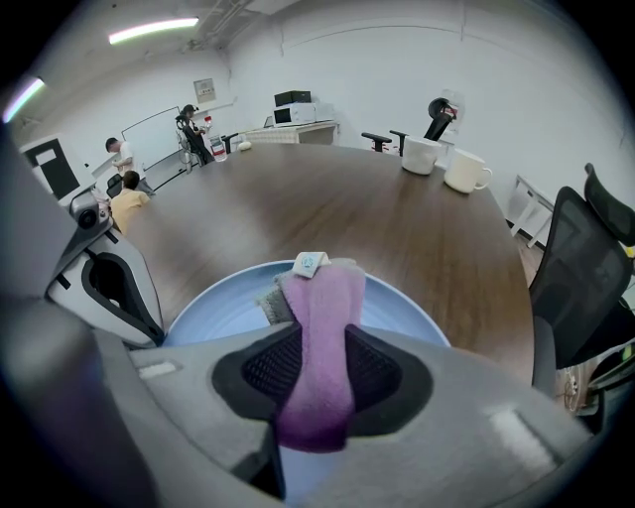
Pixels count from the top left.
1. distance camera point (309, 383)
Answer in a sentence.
Point (309, 383) is at a depth of 8.5 centimetres.
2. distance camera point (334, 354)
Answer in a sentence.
Point (334, 354) is at a depth of 8.8 centimetres.
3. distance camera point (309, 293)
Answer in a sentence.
Point (309, 293) is at a depth of 11.3 centimetres.
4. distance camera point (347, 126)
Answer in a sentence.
Point (347, 126) is at a depth of 195.0 centimetres.
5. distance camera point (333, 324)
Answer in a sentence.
Point (333, 324) is at a depth of 9.8 centimetres.
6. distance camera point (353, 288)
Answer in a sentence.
Point (353, 288) is at a depth of 11.5 centimetres.
